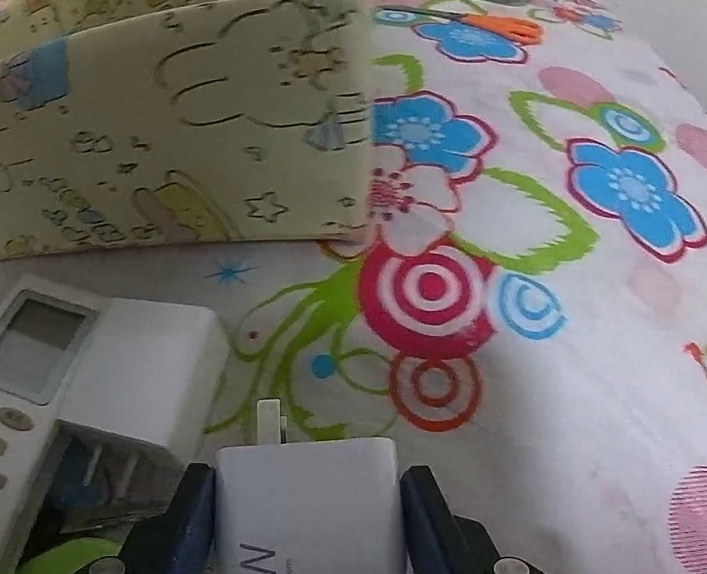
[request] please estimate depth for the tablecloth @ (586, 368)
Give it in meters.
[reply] 0.150 meters
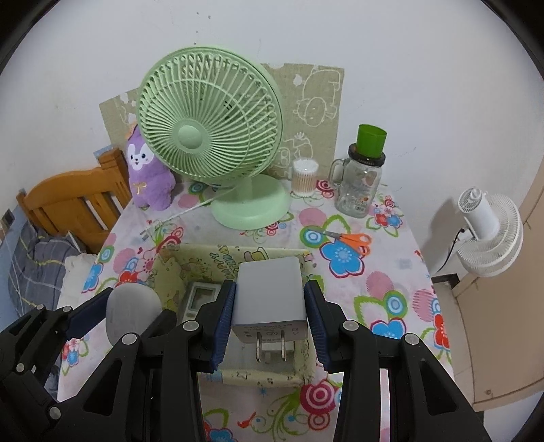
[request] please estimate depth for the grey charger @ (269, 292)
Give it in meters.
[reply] 0.109 meters
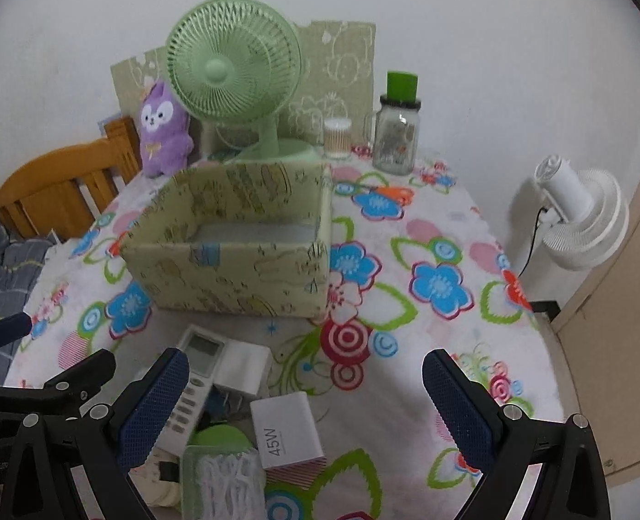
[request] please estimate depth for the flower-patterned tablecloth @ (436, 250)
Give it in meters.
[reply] 0.349 meters
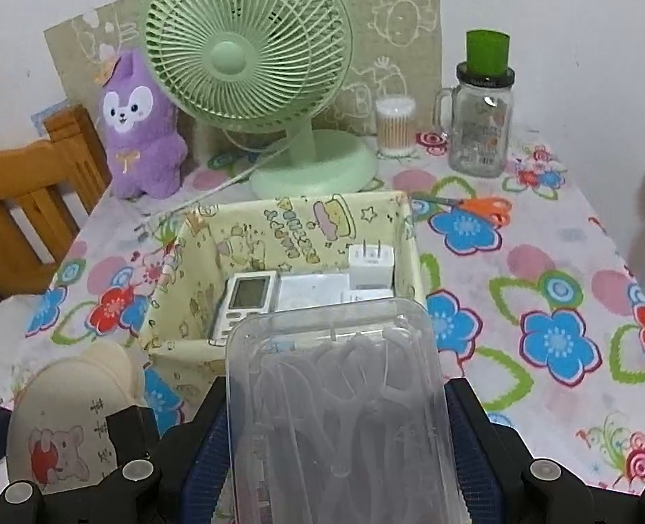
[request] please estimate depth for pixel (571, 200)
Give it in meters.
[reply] 0.471 meters
